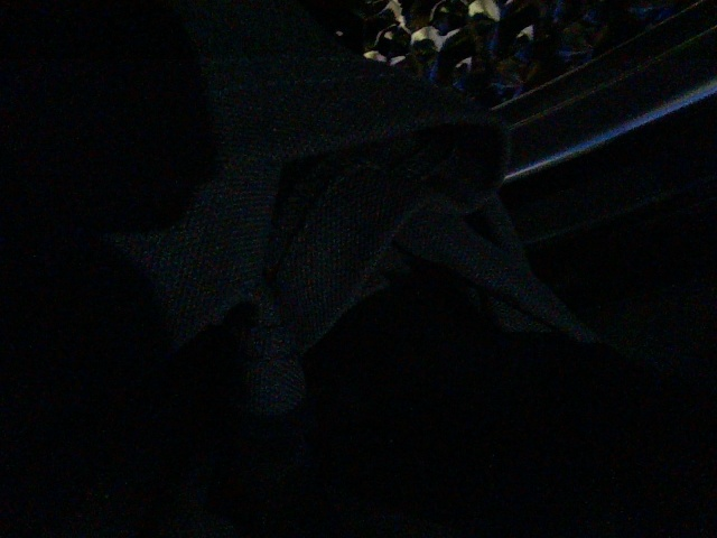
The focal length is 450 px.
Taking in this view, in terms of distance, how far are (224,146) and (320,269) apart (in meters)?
0.027

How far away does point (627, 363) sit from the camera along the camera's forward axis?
0.294 feet

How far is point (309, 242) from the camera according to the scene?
3.10 inches

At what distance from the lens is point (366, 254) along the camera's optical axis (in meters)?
0.080

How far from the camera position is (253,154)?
0.064 meters

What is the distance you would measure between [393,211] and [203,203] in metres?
0.033

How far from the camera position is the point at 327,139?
6.7cm

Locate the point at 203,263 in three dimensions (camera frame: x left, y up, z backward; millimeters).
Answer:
(23, 2, -66)

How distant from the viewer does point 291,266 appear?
0.079 meters

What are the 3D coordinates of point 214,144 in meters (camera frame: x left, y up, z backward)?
(0.020, 0.019, -0.064)

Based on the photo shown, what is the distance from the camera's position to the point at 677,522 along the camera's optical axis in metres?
0.077

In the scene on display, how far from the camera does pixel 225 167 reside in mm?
64

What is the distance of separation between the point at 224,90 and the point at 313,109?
0.013m

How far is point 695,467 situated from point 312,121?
8.4 cm

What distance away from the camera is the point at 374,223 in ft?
0.265

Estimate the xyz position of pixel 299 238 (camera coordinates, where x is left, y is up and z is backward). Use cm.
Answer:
(1.0, 0.7, -7.8)
